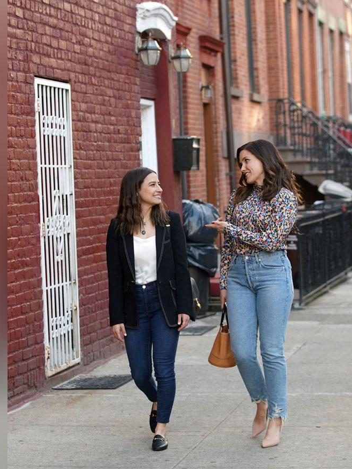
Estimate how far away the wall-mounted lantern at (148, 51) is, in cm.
1064.8
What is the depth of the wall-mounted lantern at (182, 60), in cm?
1255.5
